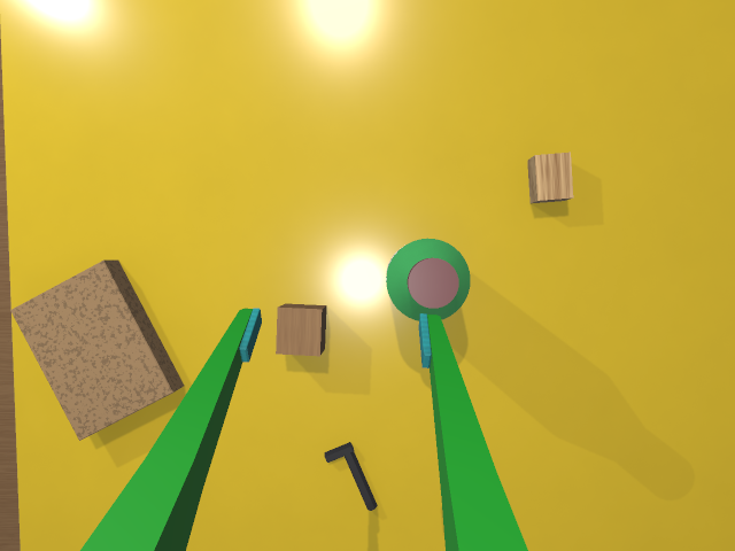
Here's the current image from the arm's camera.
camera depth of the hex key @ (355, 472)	40 centimeters
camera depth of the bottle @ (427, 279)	28 centimeters
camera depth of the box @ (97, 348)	39 centimeters
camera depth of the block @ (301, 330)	37 centimeters
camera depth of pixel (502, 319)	40 centimeters
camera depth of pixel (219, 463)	41 centimeters
